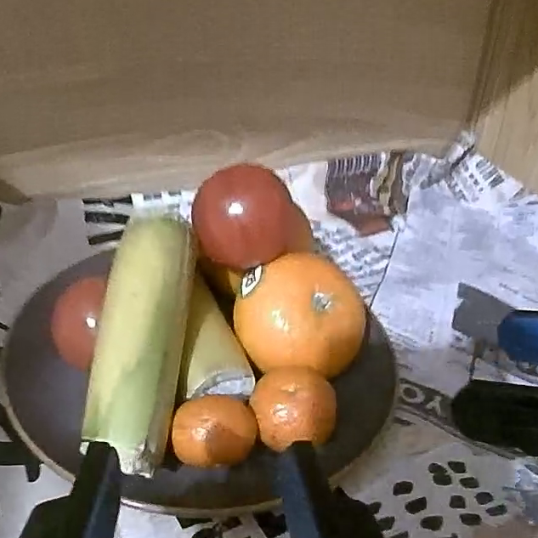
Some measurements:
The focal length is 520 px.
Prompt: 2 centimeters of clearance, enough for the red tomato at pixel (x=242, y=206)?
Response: No.

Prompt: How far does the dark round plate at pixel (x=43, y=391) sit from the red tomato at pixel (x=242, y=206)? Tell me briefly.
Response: Looks like 12.3 centimeters.

